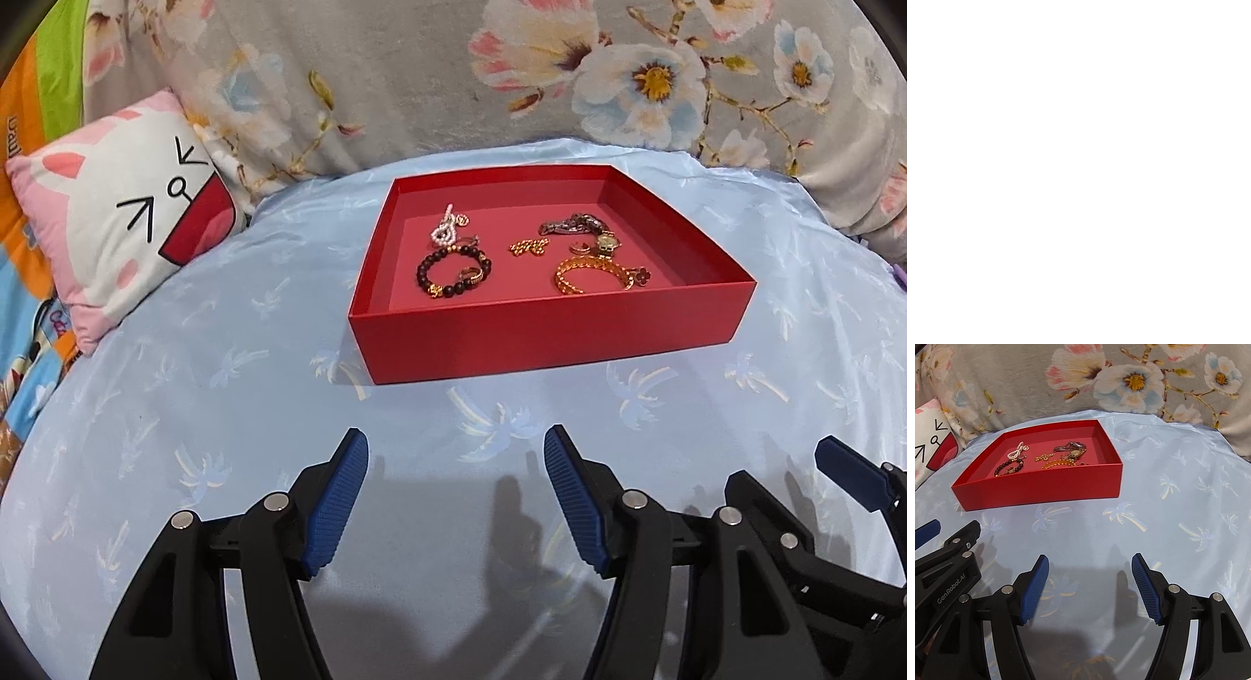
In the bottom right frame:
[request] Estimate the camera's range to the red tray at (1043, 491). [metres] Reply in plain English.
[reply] The red tray at (1043, 491) has a depth from the camera of 0.193 meters.
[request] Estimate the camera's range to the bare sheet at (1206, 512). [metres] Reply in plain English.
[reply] The bare sheet at (1206, 512) has a depth from the camera of 0.176 meters.
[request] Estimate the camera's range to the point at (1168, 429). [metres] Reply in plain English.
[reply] The point at (1168, 429) has a depth from the camera of 0.357 meters.
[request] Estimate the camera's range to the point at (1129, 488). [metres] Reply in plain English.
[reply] The point at (1129, 488) has a depth from the camera of 0.218 meters.
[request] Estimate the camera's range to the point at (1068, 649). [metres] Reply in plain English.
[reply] The point at (1068, 649) has a depth from the camera of 0.087 meters.
